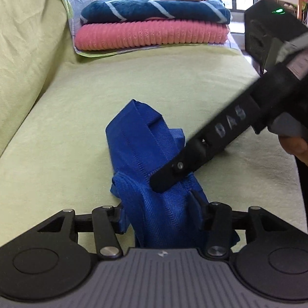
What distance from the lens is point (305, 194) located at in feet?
0.532

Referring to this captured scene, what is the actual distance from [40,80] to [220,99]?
47.3 cm

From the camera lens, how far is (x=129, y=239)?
0.170 meters

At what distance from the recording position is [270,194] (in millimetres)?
173

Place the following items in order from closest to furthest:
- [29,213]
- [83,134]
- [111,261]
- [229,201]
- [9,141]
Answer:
1. [111,261]
2. [229,201]
3. [29,213]
4. [83,134]
5. [9,141]

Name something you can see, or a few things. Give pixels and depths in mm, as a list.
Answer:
- green sofa seat (54, 142): 299 mm

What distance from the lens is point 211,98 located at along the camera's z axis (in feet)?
0.941

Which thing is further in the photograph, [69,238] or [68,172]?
[68,172]

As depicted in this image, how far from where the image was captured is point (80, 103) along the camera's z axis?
360 mm

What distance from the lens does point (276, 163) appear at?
0.194m

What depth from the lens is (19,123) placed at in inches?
14.58

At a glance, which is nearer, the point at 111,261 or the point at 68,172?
the point at 111,261

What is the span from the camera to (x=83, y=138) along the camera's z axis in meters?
0.285

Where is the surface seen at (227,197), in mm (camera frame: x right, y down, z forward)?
(80, 48, 183)

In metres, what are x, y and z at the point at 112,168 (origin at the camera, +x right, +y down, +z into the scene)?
(-0.055, 0.019, 0.237)

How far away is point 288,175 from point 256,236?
17.4 cm

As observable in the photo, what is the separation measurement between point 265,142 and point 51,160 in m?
0.332

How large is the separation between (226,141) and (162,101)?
0.701 feet
